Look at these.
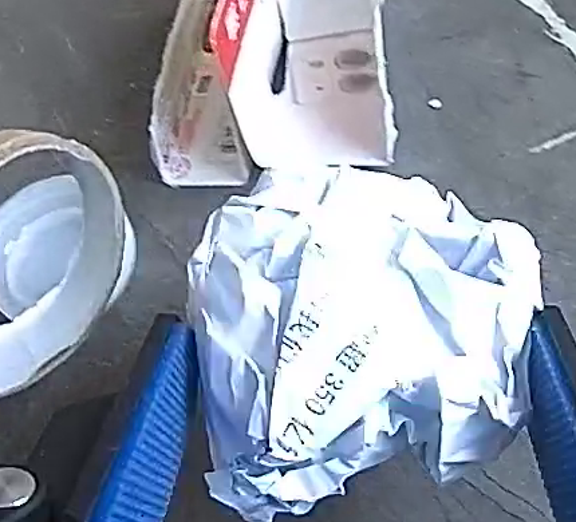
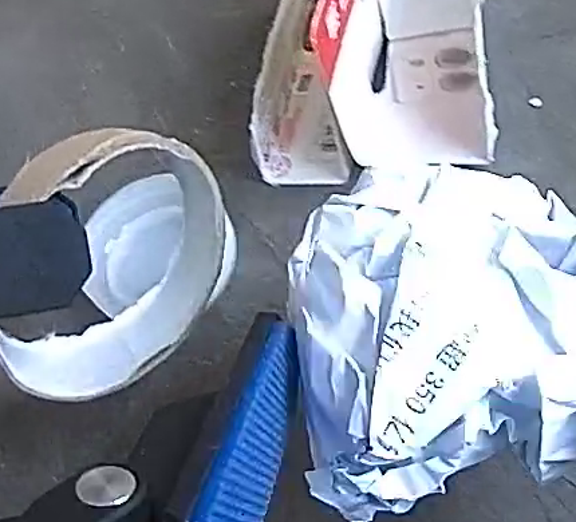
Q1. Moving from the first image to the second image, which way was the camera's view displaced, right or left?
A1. left

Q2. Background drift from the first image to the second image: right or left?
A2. right

